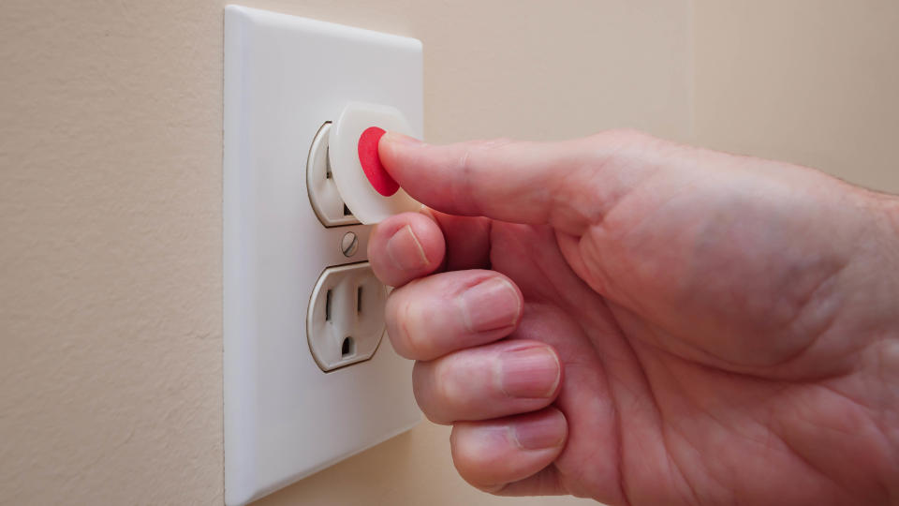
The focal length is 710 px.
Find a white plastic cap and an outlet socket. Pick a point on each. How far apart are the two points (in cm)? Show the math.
White plastic cap: pixel (353, 166), depth: about 18.0 cm
Outlet socket: pixel (346, 316), depth: about 19.3 cm
Offset across the image: about 3.9 cm
Depth offset = 19.3 - 18.0 = 1.3 cm
Straight-line distance = sqrt(offset across the image^2 + depth offset^2) = sqrt(3.9^2 + 1.3^2) = 4.1 cm
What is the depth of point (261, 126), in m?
0.168
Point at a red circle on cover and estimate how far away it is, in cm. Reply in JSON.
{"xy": [375, 162], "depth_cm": 18.7}
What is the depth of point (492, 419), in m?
0.202
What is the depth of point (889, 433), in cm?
19.7
